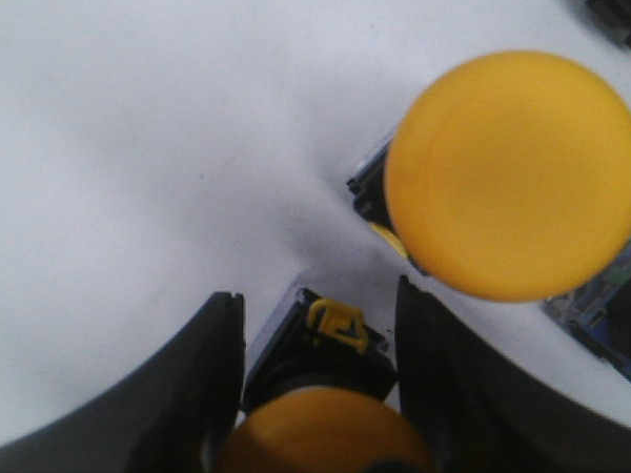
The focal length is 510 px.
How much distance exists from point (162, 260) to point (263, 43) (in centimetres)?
7.0

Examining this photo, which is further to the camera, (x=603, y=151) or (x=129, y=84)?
(x=129, y=84)

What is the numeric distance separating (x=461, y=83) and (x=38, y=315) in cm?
14.0

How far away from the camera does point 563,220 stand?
76mm

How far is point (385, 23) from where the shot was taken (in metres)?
0.145

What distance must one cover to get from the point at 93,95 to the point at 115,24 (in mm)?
21

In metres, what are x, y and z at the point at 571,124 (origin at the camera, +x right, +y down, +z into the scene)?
(0.037, -0.016, 0.074)

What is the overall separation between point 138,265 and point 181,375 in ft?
0.258

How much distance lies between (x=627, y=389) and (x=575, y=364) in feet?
0.059

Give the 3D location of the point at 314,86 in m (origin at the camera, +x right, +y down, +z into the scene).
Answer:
(0.000, -0.044, 0.148)

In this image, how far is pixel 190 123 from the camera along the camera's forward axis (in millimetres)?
149

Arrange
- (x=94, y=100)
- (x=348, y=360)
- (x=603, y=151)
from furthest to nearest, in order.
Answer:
1. (x=94, y=100)
2. (x=348, y=360)
3. (x=603, y=151)

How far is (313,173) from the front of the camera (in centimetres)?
15.1

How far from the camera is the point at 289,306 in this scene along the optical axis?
0.457 feet

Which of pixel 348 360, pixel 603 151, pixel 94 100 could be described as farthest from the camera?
pixel 94 100

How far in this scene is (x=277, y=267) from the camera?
15.5 centimetres

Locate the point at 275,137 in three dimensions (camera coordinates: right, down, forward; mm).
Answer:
(-12, -29, 150)

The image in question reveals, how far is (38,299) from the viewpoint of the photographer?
0.513 ft

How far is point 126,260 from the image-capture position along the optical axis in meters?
0.155

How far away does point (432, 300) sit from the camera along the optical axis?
11.8cm

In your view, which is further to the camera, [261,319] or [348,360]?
[261,319]

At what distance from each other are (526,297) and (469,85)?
0.033 metres

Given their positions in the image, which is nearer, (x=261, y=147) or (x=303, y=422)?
(x=303, y=422)
